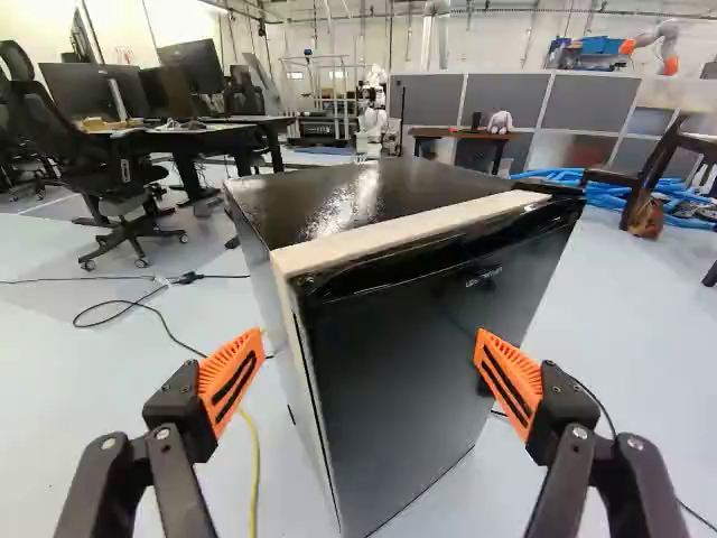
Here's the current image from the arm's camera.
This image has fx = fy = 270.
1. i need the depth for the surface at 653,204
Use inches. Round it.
84
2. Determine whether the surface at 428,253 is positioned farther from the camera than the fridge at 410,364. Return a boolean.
false
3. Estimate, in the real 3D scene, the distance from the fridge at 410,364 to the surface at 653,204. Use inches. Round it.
118
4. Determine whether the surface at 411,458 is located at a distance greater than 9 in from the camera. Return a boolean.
true
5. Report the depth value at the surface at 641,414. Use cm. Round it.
96
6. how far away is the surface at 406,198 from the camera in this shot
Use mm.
403
